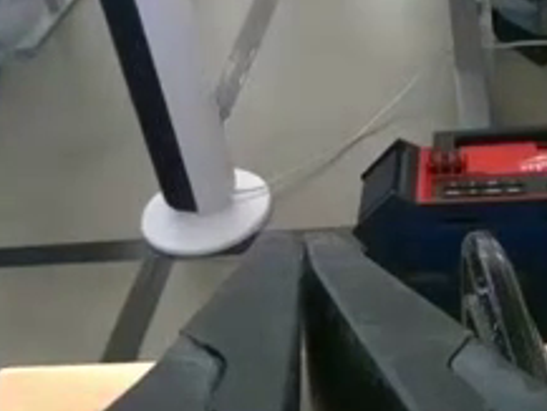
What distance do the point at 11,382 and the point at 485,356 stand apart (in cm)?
28.6

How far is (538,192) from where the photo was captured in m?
1.049

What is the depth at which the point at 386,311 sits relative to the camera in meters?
0.082

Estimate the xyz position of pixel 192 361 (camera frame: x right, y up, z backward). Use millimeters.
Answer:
(-7, -13, -70)

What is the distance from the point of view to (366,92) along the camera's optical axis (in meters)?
2.109

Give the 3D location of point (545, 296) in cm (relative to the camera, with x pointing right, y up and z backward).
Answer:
(35.9, -11.8, -112.3)

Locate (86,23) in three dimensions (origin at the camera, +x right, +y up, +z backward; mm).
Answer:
(-690, 670, -2932)

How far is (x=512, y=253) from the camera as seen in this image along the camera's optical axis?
1091 mm

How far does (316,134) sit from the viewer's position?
6.578 feet

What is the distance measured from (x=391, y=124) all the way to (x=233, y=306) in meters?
1.914

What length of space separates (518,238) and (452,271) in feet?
0.325

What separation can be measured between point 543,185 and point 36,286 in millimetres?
1122

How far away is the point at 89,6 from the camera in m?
3.076

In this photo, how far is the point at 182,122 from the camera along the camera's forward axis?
159.2cm

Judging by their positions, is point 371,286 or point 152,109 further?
point 152,109

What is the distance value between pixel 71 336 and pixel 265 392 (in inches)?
63.49

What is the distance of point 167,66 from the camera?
59.47 inches

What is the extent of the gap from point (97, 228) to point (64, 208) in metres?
0.150

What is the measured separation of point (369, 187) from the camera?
46.33 inches
